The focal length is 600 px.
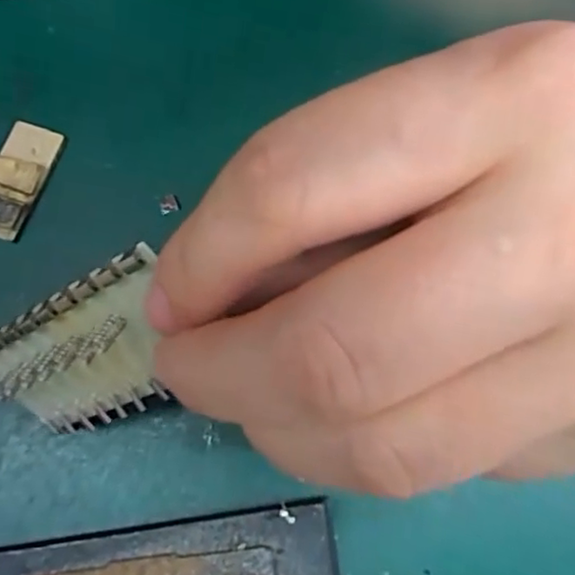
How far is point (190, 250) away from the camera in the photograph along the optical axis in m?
0.101

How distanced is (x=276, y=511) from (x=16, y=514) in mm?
79

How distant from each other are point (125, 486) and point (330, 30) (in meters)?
0.167

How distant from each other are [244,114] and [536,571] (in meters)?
0.167

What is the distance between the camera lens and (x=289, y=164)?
3.36 inches

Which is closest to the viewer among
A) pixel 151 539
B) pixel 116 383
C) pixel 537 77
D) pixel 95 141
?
pixel 537 77

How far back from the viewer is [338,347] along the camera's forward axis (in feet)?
0.261

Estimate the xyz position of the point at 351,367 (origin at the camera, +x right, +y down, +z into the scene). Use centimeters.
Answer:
(0.8, 1.0, 8.0)

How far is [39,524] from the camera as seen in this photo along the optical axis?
182 mm

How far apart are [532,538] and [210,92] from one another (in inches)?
6.80

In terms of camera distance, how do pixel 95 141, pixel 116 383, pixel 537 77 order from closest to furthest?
pixel 537 77 < pixel 116 383 < pixel 95 141

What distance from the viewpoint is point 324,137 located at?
0.277 ft

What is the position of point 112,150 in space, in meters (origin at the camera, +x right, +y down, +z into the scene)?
(-0.060, -0.047, 0.206)

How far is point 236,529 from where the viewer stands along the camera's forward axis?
16.8 centimetres

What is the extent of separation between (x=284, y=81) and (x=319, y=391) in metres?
0.155

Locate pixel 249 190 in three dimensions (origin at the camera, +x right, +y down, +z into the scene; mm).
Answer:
(-6, -14, 88)

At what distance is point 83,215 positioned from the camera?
20.4cm

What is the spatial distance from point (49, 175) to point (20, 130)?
19mm

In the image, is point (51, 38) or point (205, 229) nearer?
point (205, 229)

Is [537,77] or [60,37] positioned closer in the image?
[537,77]

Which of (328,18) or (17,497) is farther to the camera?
(328,18)

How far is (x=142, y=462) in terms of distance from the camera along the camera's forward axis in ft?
0.605

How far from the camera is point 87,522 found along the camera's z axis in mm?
181
